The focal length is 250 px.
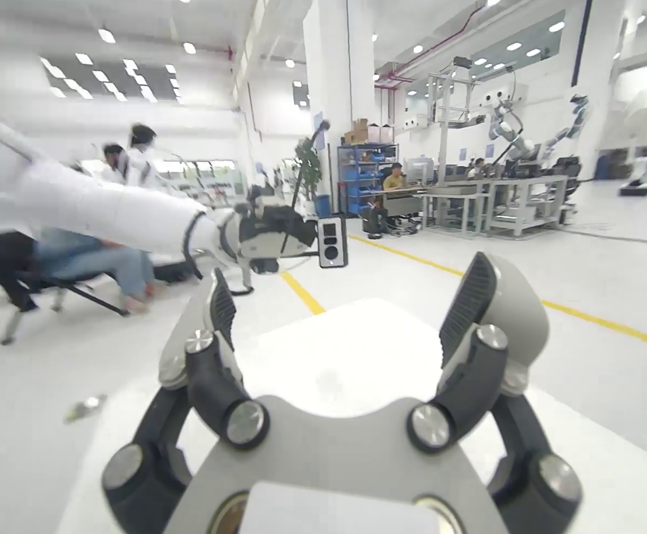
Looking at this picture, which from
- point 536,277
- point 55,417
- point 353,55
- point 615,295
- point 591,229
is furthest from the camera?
point 353,55

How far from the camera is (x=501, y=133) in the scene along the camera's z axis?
290.3cm

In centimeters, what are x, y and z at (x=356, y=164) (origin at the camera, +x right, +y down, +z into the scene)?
(72.4, -224.2, 508.0)

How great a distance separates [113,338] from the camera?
1888 mm

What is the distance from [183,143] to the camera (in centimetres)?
621.6

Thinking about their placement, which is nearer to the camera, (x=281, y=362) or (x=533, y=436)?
(x=533, y=436)

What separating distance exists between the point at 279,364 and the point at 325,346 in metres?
0.097

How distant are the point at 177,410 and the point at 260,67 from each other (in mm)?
8124

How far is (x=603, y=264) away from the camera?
223.4cm

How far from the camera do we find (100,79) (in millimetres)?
5431

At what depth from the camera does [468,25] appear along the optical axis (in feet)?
15.760

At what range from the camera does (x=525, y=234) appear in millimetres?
3334

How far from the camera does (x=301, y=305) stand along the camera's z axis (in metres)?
2.089

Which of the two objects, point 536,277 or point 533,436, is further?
point 536,277

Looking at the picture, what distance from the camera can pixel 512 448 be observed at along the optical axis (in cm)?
6.6

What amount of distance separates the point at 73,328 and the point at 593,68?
814.9 centimetres

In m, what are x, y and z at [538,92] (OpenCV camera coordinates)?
(4.377, -3.557, 4.410)

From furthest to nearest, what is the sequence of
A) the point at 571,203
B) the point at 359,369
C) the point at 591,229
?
the point at 571,203
the point at 591,229
the point at 359,369

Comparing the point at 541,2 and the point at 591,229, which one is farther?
the point at 541,2

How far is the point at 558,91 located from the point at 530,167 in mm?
2806

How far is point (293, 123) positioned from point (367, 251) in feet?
17.632

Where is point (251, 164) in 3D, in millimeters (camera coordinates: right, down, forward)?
(-1994, -2901, 6789)
